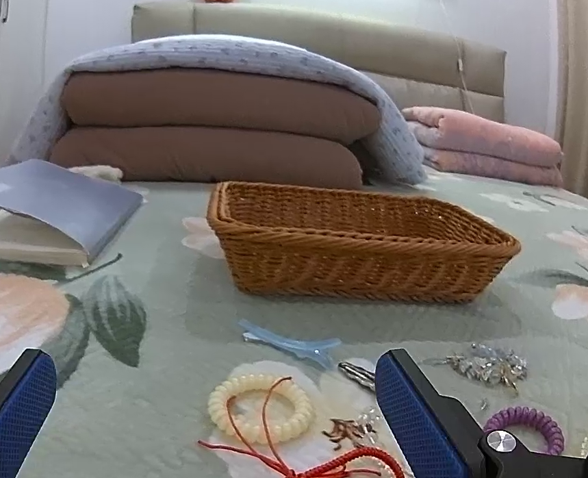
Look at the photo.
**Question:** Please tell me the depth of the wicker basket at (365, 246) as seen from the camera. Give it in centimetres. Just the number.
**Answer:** 31.7

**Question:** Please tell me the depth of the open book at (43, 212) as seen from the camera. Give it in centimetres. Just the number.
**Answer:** 37.1

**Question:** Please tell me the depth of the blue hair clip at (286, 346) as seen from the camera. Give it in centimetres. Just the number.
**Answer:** 27.8

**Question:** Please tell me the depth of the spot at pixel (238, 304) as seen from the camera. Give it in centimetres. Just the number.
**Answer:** 33.6

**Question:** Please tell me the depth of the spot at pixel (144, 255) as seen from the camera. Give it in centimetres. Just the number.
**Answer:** 40.8

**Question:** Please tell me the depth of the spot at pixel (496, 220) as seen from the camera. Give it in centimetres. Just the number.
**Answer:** 75.1

